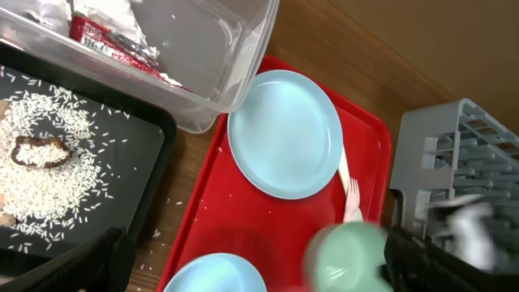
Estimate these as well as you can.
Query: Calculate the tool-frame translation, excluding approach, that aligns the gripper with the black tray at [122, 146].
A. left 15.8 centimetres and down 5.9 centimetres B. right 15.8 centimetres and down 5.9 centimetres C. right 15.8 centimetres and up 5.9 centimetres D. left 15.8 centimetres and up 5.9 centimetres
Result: A
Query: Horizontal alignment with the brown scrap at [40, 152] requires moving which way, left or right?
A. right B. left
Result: B
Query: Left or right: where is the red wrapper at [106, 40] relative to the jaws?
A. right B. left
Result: B
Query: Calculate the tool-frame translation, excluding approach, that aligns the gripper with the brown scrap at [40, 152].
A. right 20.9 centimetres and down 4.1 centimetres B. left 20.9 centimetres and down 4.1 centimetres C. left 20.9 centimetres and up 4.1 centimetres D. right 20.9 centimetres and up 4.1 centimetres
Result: B
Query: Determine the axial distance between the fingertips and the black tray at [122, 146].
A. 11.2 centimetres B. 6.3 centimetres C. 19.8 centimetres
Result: C
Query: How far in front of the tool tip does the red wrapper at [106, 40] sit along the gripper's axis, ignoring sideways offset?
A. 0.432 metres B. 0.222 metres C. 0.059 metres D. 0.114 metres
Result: B
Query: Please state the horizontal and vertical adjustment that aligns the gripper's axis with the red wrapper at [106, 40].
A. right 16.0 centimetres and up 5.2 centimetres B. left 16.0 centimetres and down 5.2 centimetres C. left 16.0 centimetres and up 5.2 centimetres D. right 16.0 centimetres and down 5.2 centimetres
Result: C
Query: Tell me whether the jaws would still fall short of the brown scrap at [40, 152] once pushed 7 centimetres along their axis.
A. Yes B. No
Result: A
